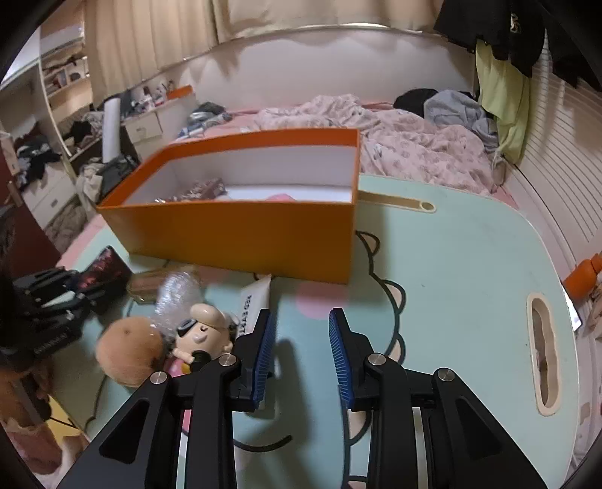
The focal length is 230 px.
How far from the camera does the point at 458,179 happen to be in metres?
0.510

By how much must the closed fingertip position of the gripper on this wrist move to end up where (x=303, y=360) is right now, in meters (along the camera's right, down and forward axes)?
(0.000, 0.024, -0.005)

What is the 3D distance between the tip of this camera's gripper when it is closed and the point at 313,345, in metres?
0.018

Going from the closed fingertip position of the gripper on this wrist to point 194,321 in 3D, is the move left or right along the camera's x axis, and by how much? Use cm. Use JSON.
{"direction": "left", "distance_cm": 5.9}

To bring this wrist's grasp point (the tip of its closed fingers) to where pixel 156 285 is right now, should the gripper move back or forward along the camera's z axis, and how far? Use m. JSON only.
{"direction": "forward", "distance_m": 0.026}

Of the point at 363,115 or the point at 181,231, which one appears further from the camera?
the point at 363,115

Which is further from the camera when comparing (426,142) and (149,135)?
(149,135)

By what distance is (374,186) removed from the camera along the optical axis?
0.776 feet

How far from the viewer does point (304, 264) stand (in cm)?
15.0

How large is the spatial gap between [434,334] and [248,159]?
9.28 inches

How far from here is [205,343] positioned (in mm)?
103

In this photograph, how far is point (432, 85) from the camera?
87.9 cm

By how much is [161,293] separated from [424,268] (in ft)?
0.612

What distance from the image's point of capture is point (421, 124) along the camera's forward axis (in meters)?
0.848

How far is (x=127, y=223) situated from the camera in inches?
6.38

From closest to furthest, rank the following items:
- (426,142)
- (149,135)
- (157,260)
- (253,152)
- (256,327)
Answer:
1. (256,327)
2. (157,260)
3. (253,152)
4. (426,142)
5. (149,135)

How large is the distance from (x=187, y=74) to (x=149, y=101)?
1.215 feet

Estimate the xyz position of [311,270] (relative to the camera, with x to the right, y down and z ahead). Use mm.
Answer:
(7, 10, 153)

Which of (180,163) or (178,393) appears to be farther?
(180,163)

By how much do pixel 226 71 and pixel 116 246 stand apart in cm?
153.1

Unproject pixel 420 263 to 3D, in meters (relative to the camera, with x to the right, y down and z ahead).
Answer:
(0.092, 0.006, 0.161)

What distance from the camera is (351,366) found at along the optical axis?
7.4cm

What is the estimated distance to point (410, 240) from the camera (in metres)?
0.177

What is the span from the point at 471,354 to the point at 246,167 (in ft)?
0.877

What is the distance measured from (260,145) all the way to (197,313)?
0.180 m

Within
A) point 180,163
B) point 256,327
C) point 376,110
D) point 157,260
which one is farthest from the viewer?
point 376,110

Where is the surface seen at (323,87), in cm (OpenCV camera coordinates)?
(13.0, -101.0, 111.3)
